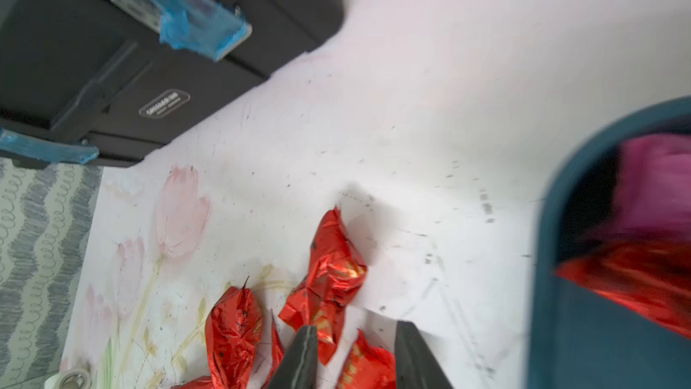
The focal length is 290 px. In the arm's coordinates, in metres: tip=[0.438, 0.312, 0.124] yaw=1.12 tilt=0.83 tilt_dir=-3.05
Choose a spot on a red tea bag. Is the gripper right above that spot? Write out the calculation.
Red tea bag: at (234, 325)
Where the gripper would land: (435, 294)
Gap right in the picture ≈ -0.159 m
Gap up in the picture ≈ -0.032 m
Picture right, in the arm's axes = (cos(yaw), sin(yaw)) = (cos(1.12), sin(1.12)) = (0.436, 0.900)
Picture up, in the arm's axes = (-sin(yaw), cos(yaw)) = (-0.900, 0.436)
Move = gap right × picture right + gap up × picture up = -0.159 × (0.436, 0.900) + (-0.032) × (-0.900, 0.436) = (-0.041, -0.157) m
Target = tip + move = (0.438, 0.312) + (-0.041, -0.157) = (0.397, 0.155) m
Distance to move = √((-0.041)² + (-0.157)²) = 0.162 m
Lined up (within 0.02 m)? 0.162 ≥ 0.02, so no
